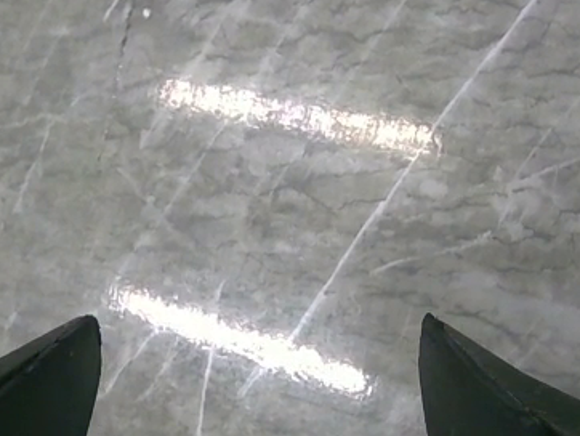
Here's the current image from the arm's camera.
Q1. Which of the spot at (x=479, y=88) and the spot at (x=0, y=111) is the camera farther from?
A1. The spot at (x=0, y=111).

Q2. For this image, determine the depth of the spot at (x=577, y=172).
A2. 22 cm.

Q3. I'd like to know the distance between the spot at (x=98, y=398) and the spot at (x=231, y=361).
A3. 7 cm.

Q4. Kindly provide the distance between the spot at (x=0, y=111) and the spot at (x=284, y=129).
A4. 15 cm.

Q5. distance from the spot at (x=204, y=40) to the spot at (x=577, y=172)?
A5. 16 cm.

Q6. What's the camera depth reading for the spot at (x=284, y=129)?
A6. 26 cm.

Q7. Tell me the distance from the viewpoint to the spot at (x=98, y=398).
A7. 29 cm.

